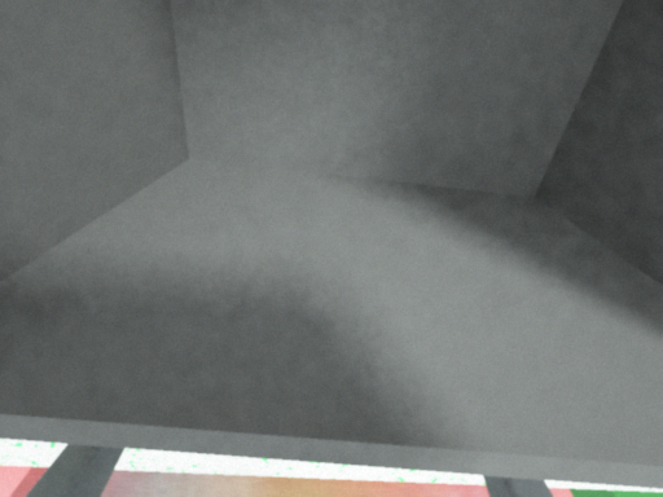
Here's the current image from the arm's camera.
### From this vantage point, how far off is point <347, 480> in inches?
20

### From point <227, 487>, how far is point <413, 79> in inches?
24

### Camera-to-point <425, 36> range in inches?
3

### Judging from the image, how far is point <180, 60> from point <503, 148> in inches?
4

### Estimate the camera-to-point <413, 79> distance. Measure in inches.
4

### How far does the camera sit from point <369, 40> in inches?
3

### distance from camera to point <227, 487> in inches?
20

